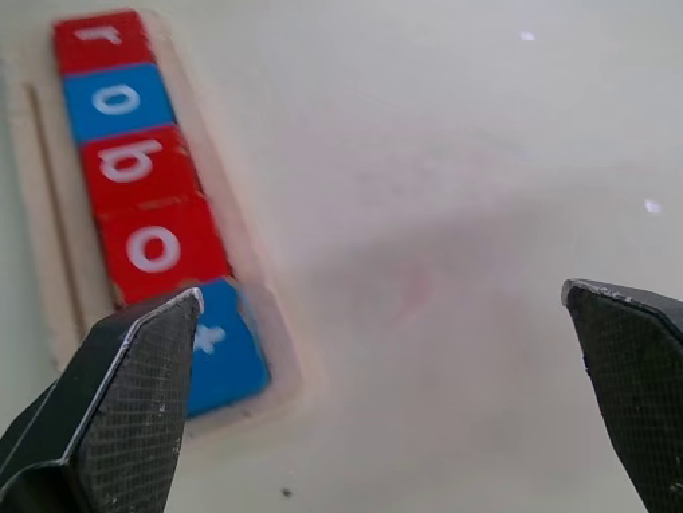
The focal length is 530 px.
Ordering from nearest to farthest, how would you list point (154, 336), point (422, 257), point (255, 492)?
point (154, 336) < point (255, 492) < point (422, 257)

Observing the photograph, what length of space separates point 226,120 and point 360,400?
11.2 cm

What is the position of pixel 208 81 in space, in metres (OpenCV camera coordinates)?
(-0.050, -0.066, 0.201)

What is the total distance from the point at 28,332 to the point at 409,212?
0.391 ft

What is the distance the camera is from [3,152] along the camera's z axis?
0.582 ft

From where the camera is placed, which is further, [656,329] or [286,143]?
[286,143]

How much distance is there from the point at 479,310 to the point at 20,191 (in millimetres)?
149

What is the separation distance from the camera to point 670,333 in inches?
2.83

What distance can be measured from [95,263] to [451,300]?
0.105 meters

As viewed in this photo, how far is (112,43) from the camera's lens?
0.637ft

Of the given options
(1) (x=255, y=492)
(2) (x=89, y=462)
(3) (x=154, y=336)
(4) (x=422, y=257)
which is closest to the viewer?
(2) (x=89, y=462)

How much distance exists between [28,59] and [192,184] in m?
0.091

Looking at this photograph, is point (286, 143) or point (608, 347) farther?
point (286, 143)

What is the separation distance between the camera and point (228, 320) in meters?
0.144

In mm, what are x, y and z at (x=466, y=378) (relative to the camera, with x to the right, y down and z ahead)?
(34, 33, 142)

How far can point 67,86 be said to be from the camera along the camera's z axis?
0.182m

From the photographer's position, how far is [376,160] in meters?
0.188

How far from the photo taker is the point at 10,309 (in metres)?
0.148

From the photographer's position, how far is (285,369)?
0.143 metres

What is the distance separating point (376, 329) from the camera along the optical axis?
0.498 feet

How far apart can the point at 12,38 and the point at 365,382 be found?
19.1cm

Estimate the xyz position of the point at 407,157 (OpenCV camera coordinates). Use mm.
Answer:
(23, -35, 189)

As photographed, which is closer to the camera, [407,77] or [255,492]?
[255,492]
